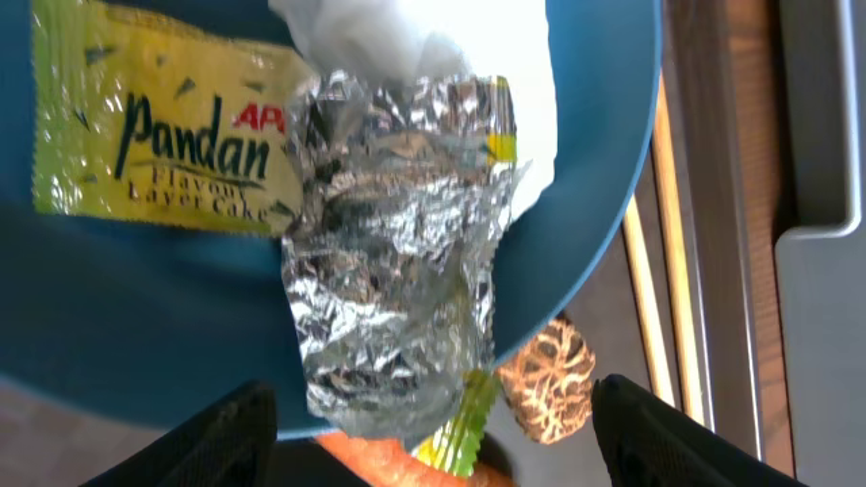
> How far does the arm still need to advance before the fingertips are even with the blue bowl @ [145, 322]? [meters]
Around 0.023 meters
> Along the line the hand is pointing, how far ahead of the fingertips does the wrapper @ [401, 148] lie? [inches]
Around 1.6 inches
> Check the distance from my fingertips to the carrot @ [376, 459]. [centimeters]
Around 6.0 centimeters
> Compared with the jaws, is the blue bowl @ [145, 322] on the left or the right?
Left
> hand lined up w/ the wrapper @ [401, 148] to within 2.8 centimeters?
No
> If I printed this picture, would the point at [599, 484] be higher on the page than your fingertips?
No
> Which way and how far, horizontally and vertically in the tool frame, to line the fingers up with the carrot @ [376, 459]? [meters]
0.018 meters left and 0.051 meters down
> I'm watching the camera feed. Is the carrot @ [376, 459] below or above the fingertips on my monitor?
Below
